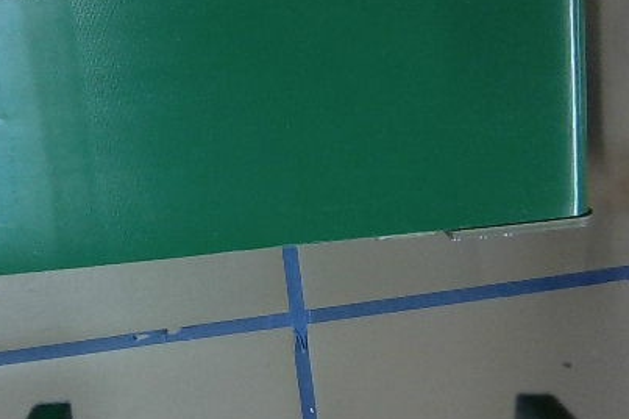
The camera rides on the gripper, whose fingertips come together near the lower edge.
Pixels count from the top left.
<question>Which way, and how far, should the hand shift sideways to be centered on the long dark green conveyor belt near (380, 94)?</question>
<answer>Right: 6.3 cm.</answer>
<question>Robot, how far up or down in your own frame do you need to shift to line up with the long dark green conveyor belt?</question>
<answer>Up: 6.3 cm.</answer>
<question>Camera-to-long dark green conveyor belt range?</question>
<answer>Roughly 38.3 cm.</answer>
